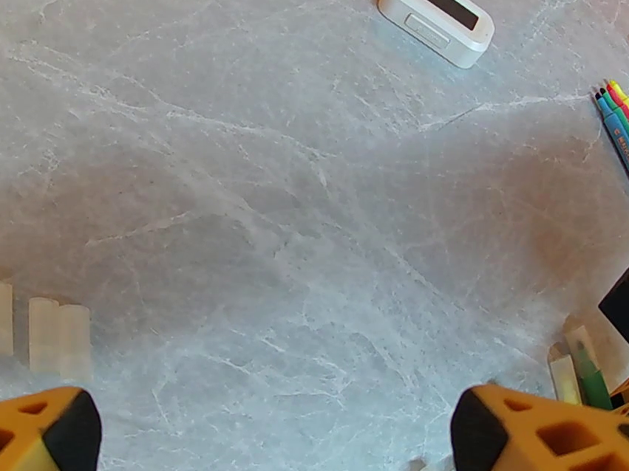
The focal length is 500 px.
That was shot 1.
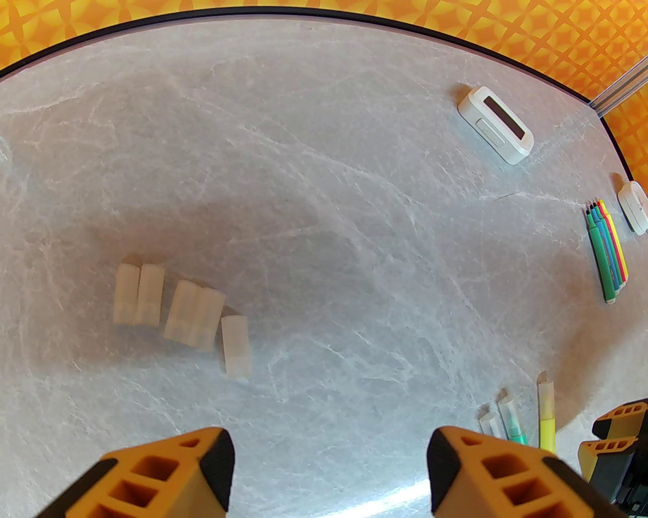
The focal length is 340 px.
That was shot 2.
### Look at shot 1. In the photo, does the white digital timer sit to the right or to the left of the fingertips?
right

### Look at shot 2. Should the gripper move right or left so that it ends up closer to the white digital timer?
right

